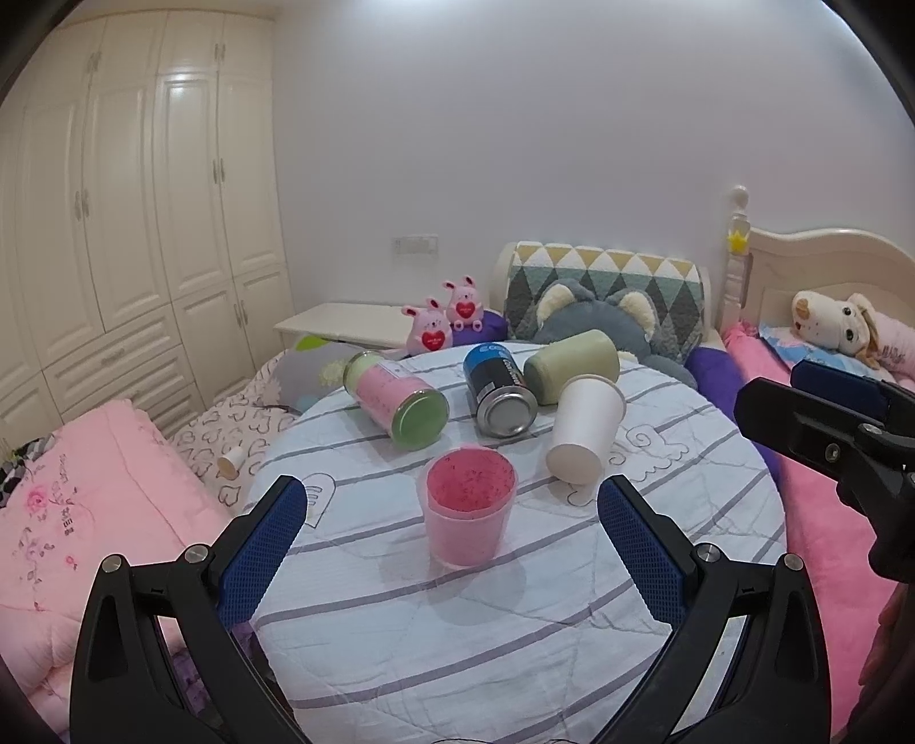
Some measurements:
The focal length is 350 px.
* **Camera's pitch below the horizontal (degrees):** 27
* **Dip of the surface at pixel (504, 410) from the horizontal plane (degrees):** 86
